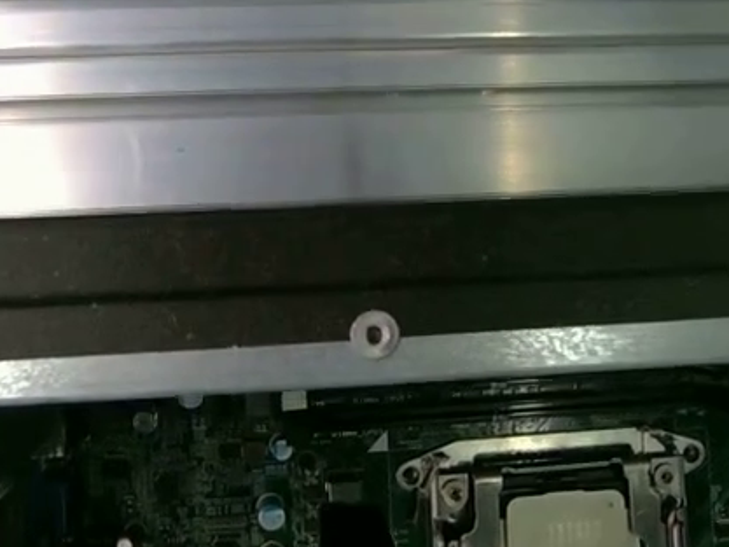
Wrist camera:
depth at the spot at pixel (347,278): 7.2 centimetres
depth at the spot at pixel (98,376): 7.0 centimetres
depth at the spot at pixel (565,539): 22.3 centimetres
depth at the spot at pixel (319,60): 23.7 centimetres
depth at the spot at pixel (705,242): 7.7 centimetres
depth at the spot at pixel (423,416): 22.3 centimetres
